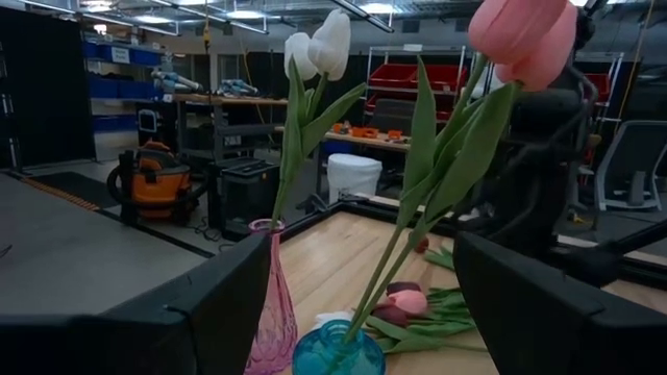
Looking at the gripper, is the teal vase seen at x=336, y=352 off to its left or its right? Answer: left
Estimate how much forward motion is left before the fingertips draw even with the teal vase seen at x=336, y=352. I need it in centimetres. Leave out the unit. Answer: 9.9
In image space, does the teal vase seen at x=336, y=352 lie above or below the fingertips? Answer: below
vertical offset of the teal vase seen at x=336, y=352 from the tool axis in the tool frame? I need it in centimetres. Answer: down 14.5
